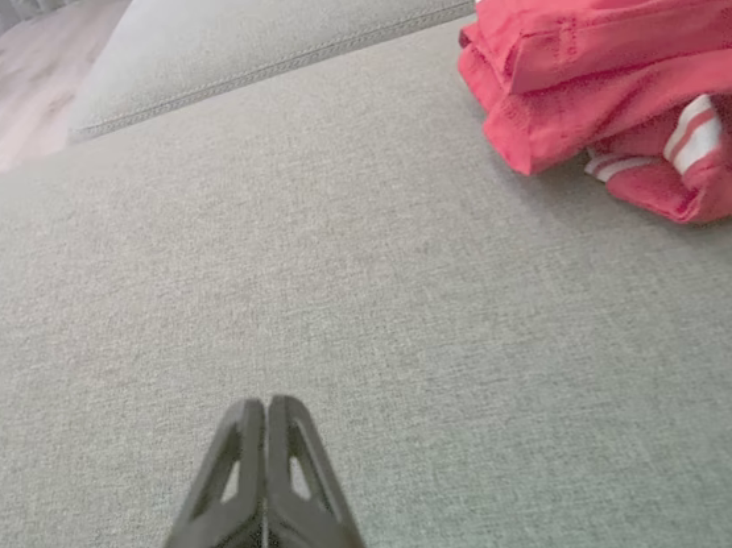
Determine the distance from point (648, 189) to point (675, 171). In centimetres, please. 1.3 cm
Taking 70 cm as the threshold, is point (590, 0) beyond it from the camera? nope
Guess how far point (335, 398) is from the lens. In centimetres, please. 21.7 cm
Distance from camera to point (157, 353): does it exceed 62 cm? nope
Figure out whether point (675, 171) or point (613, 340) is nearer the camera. point (613, 340)
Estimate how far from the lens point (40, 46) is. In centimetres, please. 279.7 cm
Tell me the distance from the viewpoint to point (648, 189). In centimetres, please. 25.4 cm
